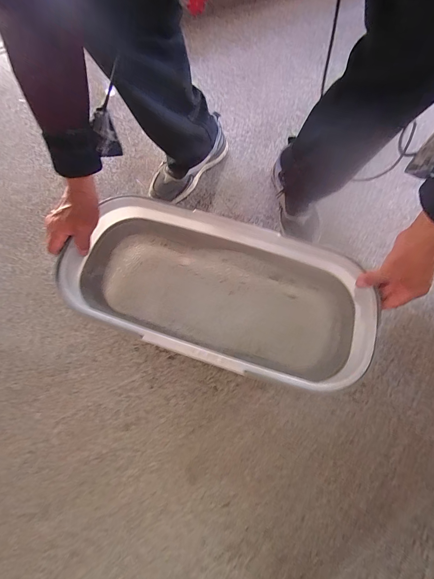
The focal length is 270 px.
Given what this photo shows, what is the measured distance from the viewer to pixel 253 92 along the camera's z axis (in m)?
0.918

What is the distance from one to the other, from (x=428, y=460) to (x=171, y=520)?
511 mm

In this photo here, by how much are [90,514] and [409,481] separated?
1.979 ft

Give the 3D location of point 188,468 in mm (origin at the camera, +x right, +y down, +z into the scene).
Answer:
(-55, 344, 516)

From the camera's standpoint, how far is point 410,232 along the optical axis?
0.397 metres

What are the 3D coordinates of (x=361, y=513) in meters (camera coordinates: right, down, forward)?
(0.268, 0.413, 0.497)

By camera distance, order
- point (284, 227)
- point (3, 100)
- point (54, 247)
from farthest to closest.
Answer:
point (3, 100), point (284, 227), point (54, 247)

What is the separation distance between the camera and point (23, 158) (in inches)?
31.25

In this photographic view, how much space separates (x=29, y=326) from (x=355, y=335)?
2.236 ft

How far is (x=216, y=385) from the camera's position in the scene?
0.568 meters

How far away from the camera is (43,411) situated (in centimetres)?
54.9

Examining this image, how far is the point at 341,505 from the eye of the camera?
0.501 m

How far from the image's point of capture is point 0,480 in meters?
0.510

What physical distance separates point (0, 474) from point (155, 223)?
1.885 ft

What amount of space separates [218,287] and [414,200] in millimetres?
637

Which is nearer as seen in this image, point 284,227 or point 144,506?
point 144,506

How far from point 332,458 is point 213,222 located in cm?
51.9

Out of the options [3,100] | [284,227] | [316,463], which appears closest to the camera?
[316,463]

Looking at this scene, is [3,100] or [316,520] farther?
[3,100]

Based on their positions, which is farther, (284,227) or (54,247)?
(284,227)

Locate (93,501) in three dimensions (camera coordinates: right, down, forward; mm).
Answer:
(-229, 393, 497)

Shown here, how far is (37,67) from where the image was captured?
1.157ft

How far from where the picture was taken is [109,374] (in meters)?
0.572
